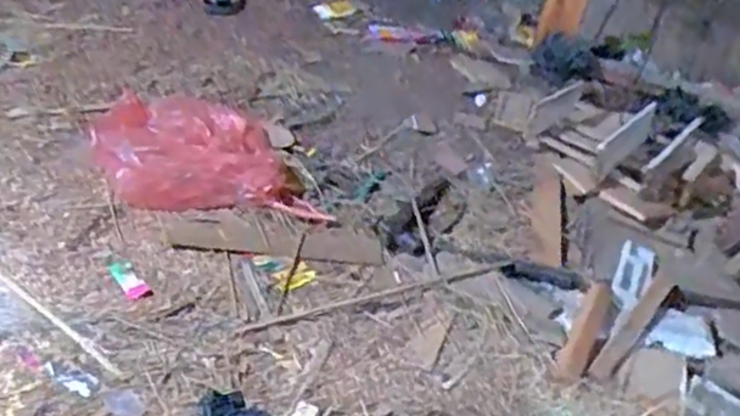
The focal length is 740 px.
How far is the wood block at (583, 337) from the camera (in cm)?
120.8
